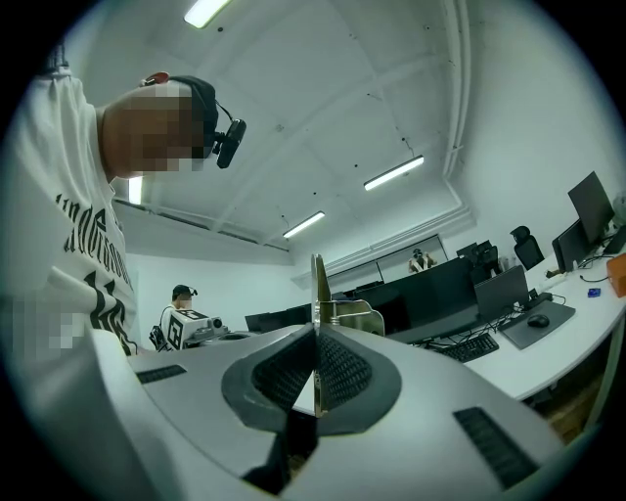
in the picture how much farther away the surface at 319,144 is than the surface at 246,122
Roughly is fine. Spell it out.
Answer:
Sixty-one centimetres
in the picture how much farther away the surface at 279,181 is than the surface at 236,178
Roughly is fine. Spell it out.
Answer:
Thirty-seven centimetres
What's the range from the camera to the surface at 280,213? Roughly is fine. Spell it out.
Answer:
Three hundred seventy centimetres
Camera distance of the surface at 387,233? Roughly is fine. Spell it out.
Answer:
Three hundred sixty-seven centimetres
